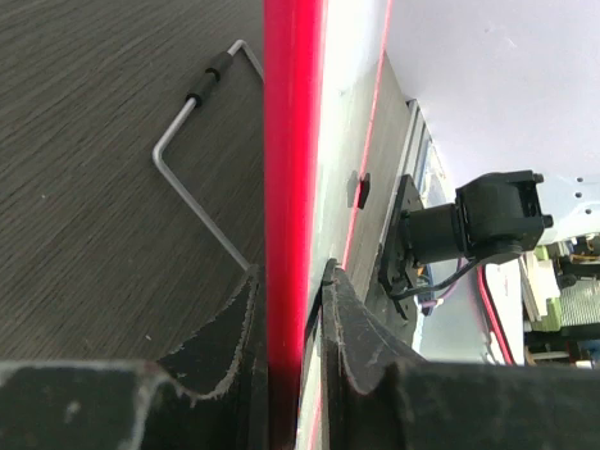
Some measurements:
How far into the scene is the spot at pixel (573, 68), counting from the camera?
The depth is 71.1cm.
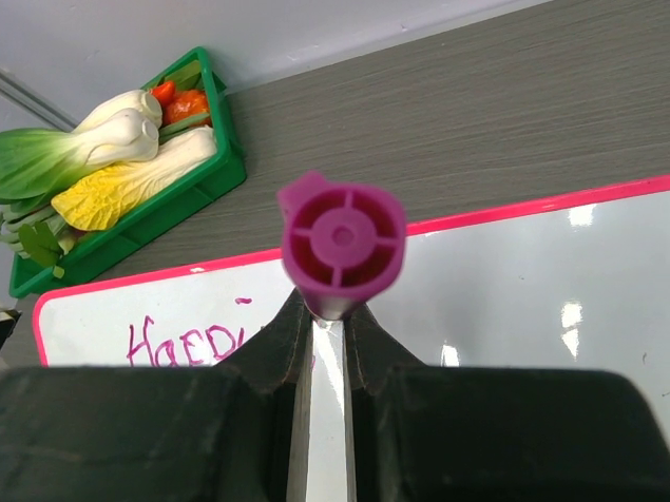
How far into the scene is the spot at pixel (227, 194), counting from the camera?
The depth is 52.3cm.
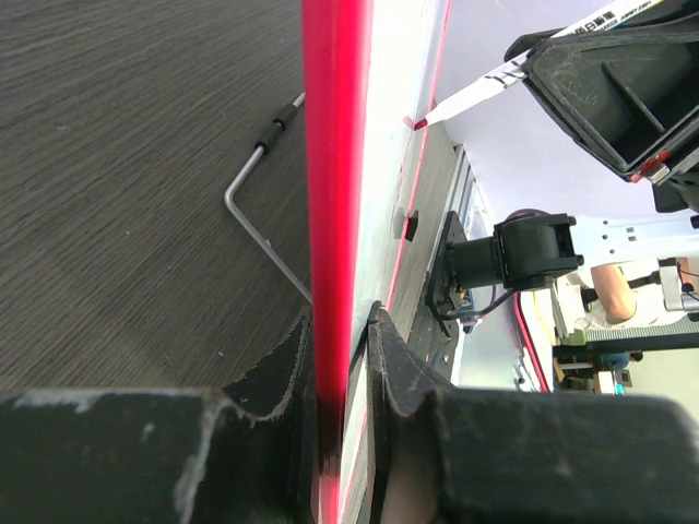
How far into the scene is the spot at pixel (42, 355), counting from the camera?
The depth is 15.5cm.
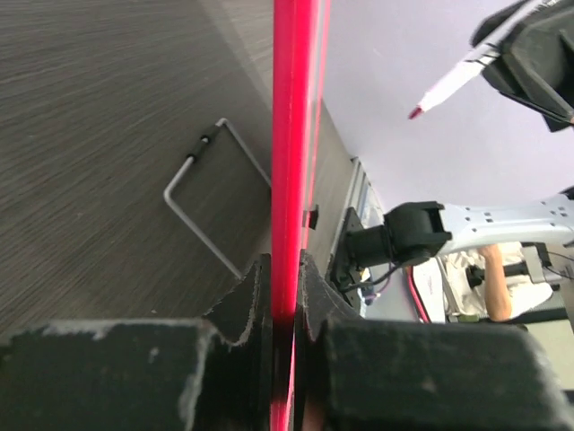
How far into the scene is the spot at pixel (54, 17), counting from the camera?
The depth is 23.4cm.
